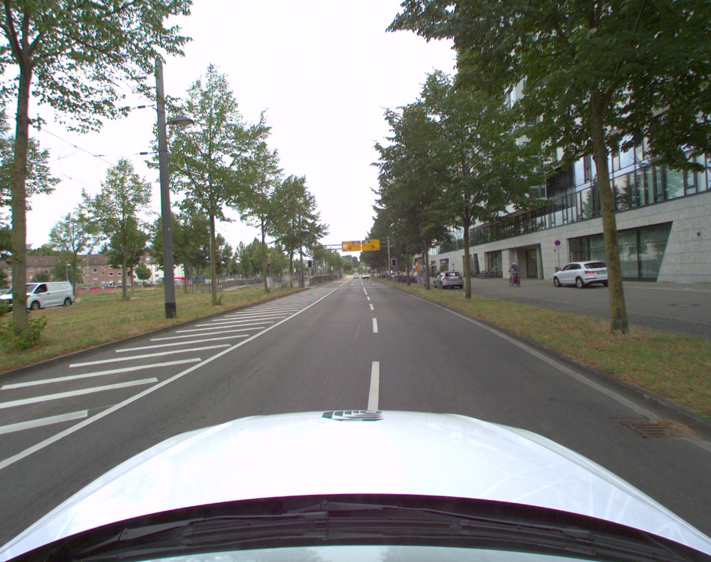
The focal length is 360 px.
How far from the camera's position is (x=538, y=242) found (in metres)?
36.7

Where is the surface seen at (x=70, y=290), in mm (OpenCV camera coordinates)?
(-21686, 701, 27172)

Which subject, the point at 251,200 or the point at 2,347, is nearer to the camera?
the point at 2,347

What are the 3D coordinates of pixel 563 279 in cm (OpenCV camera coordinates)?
(1350, -11, 2406)

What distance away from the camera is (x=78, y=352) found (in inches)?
275

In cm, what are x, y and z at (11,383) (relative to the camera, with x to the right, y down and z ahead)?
(-522, 152, 544)

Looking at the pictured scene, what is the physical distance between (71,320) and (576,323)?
1707 centimetres

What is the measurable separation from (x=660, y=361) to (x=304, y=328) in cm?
755

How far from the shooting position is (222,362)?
634 centimetres

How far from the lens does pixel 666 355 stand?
18.0 feet

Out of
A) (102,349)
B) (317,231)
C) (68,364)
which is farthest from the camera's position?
(317,231)

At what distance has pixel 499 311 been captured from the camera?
1174 cm

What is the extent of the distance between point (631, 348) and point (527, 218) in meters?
41.6

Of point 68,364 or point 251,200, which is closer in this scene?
point 68,364

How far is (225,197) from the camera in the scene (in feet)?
49.9

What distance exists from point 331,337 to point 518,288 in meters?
21.9

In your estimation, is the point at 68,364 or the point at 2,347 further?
the point at 2,347

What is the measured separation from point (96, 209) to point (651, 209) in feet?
120

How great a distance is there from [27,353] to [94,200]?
25.3 metres

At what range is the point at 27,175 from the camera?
24.3 feet

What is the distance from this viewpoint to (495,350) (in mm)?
7021

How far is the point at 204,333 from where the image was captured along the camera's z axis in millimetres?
9848

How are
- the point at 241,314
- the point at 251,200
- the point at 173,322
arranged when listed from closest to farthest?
the point at 173,322 < the point at 241,314 < the point at 251,200
